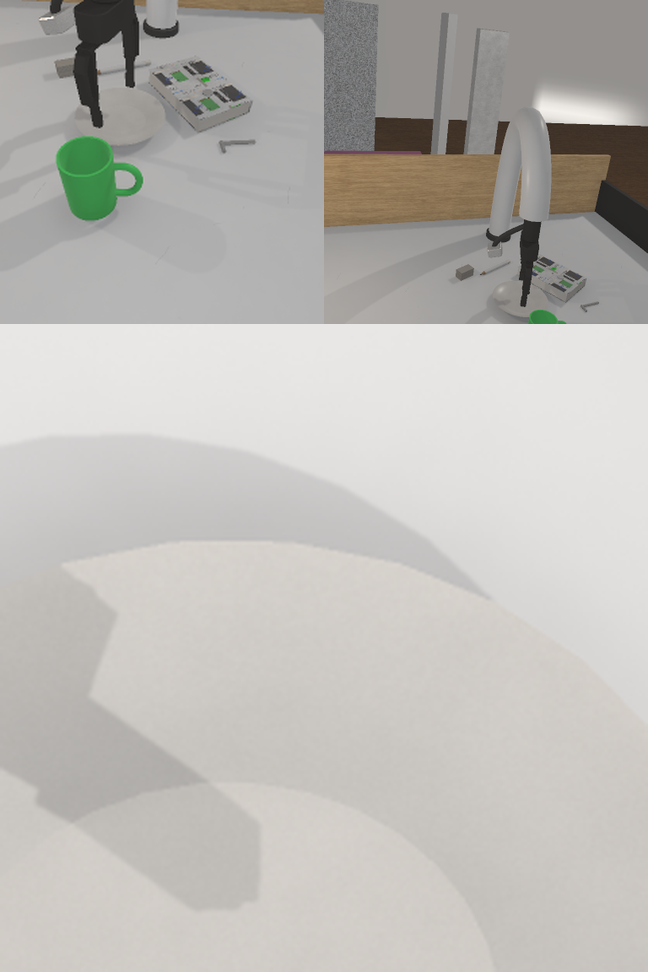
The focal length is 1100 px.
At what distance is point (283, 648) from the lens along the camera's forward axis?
138 mm

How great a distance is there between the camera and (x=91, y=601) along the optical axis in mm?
130

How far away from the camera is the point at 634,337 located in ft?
0.499

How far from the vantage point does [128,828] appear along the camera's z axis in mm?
149

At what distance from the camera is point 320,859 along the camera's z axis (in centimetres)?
15.3
